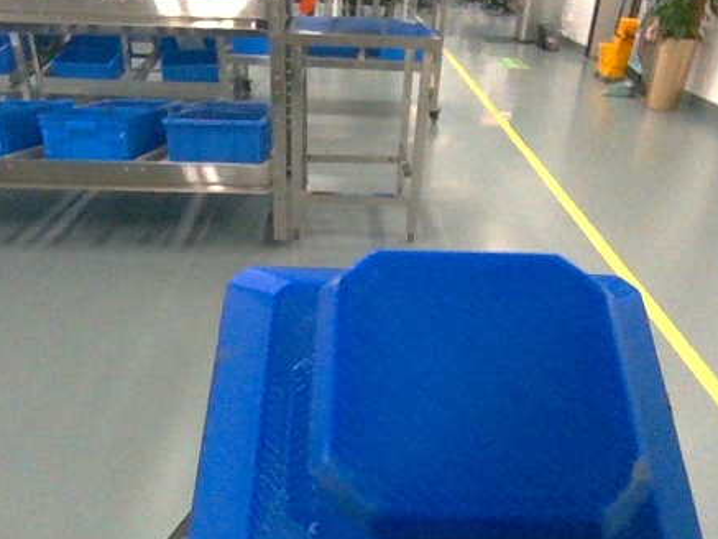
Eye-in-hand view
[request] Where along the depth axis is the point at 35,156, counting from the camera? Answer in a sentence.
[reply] Measured from the camera, the point at 35,156 is 94.3 in away.
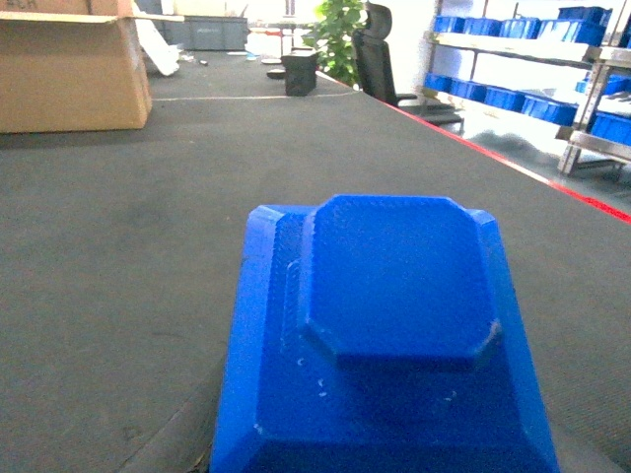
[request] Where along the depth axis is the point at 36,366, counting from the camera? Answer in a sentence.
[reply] Measured from the camera, the point at 36,366 is 13.7 in away.
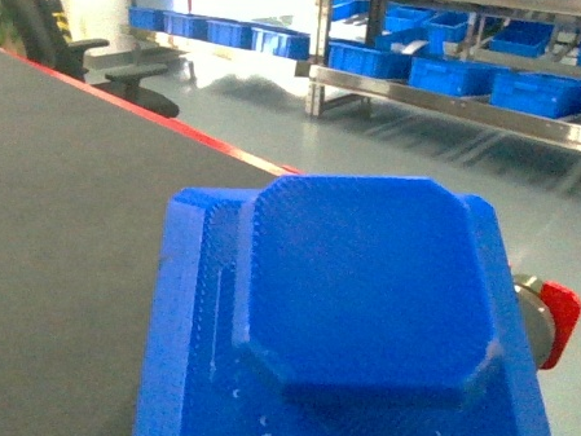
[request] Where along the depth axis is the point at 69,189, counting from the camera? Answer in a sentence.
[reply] Measured from the camera, the point at 69,189 is 25.1 in away.
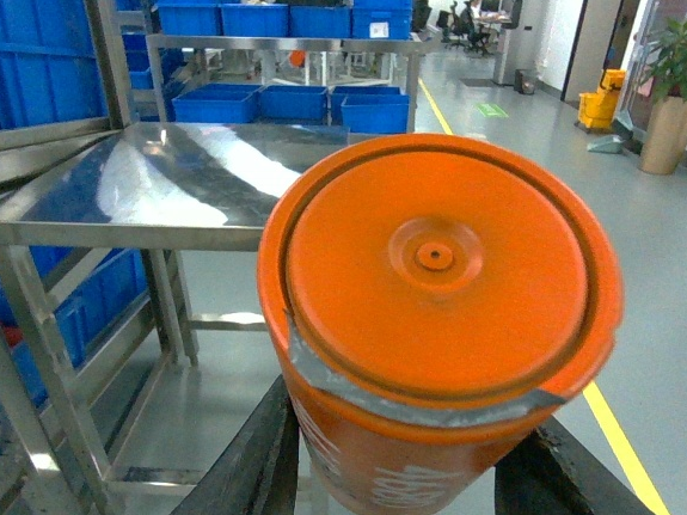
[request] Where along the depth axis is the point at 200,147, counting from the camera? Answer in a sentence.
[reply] Measured from the camera, the point at 200,147 is 40.5 in away.
